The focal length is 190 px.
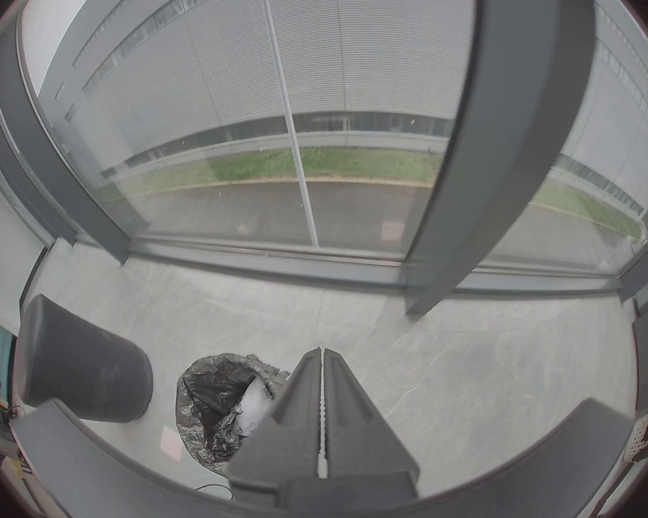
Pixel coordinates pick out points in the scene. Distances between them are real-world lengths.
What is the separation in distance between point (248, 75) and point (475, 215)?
428 millimetres

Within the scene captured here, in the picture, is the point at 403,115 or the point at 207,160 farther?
the point at 207,160

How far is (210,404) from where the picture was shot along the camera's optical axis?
0.322 meters

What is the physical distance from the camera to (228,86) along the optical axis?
0.841 ft

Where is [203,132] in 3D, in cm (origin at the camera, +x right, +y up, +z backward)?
(-26.7, 27.9, -33.7)

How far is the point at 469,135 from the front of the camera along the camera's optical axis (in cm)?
21.7

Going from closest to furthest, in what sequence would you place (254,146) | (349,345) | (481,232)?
1. (481,232)
2. (254,146)
3. (349,345)

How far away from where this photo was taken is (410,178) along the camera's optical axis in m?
0.371

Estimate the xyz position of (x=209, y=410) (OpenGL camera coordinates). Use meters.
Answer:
(-0.239, -0.324, -0.313)

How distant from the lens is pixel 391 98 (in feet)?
0.819

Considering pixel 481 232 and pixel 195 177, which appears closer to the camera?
pixel 481 232

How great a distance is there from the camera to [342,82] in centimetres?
24.3

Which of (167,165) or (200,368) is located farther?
(167,165)

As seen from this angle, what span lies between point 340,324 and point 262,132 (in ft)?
1.760

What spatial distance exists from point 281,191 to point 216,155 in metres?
0.183

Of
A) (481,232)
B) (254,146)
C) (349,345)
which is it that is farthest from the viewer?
(349,345)

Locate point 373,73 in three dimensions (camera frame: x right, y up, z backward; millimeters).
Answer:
(80, 285, -221)

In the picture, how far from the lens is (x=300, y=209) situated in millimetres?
500

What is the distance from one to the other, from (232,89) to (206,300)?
0.657 meters

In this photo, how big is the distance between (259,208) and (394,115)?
0.404m

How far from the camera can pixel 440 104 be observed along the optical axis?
23.6 centimetres

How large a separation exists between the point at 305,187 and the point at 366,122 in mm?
204

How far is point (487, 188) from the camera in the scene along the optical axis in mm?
196
